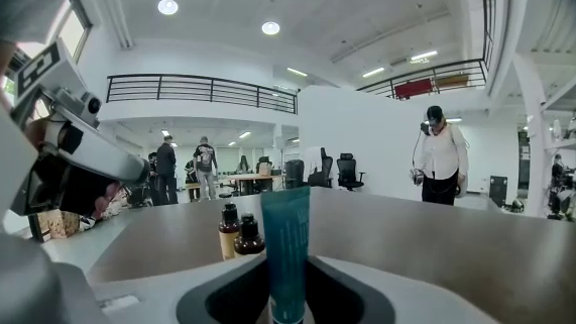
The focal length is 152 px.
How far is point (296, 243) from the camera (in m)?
0.09
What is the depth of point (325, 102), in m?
4.21
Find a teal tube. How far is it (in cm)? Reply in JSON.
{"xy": [286, 248], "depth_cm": 9.0}
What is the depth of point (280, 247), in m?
0.09
